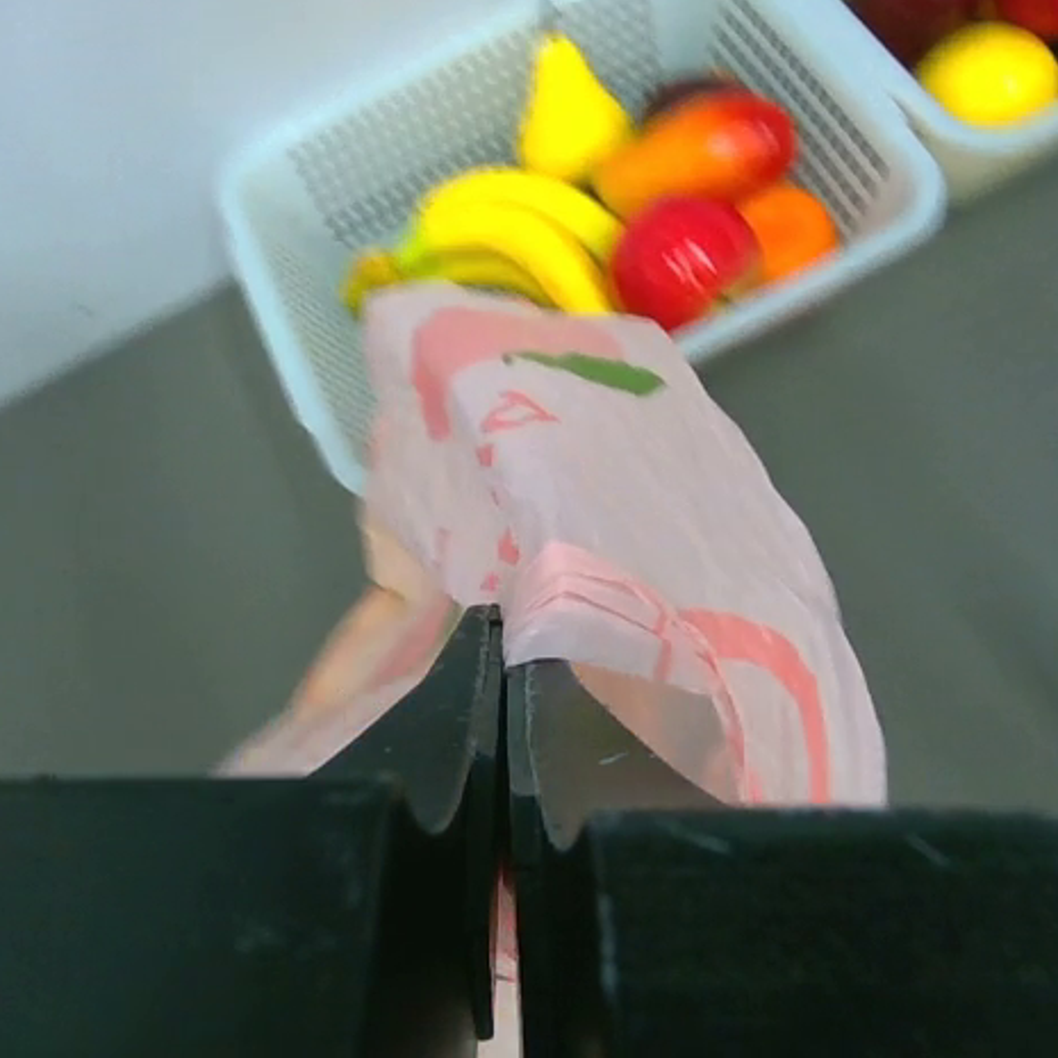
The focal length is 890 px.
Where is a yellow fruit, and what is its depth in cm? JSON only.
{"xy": [572, 126], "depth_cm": 52.1}
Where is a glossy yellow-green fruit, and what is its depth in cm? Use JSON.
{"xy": [993, 73], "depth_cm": 48.3}
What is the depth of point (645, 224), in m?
0.46
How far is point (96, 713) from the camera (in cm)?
54.3
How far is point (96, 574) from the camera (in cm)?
57.5
